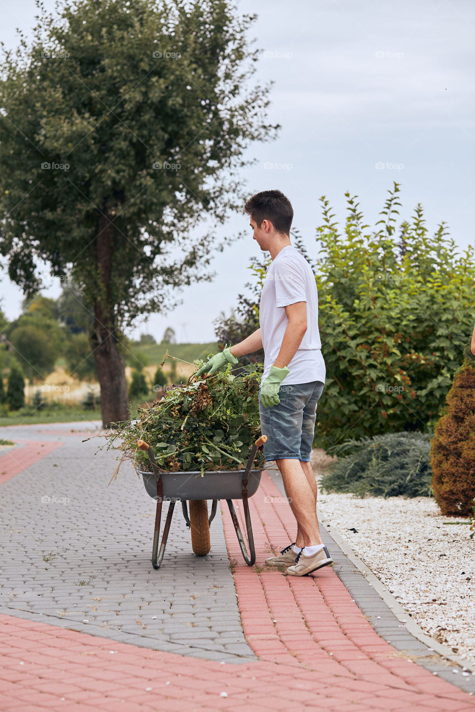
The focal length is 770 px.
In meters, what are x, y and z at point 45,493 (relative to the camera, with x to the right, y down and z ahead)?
(-2.29, 1.64, 9.22)

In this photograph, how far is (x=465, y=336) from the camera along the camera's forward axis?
10.3m

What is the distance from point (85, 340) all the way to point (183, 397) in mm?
44930

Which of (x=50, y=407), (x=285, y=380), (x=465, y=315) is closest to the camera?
(x=285, y=380)

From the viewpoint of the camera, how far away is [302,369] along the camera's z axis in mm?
4820

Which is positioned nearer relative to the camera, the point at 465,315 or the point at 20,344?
the point at 465,315

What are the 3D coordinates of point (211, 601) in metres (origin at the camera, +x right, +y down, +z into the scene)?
(-0.14, 1.36, 4.27)

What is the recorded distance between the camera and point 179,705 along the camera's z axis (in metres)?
2.83

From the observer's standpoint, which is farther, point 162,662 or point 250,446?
point 250,446

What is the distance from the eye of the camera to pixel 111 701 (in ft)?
9.46

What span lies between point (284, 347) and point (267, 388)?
0.89ft

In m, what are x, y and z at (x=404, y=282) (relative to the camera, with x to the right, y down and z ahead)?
(2.28, -1.01, 10.54)

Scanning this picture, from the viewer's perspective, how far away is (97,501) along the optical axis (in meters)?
8.59

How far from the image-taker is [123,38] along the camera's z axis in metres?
18.6

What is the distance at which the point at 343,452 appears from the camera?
10336 mm

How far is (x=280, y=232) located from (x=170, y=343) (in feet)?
71.7

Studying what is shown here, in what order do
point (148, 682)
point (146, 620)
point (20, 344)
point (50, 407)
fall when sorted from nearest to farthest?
point (148, 682) < point (146, 620) < point (50, 407) < point (20, 344)

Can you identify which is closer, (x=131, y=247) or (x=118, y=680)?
(x=118, y=680)

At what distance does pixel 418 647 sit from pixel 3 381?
120 ft

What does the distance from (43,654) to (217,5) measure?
61.8 feet

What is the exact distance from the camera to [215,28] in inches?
766

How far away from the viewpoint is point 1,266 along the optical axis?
2112 centimetres

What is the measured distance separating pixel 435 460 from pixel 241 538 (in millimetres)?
2504
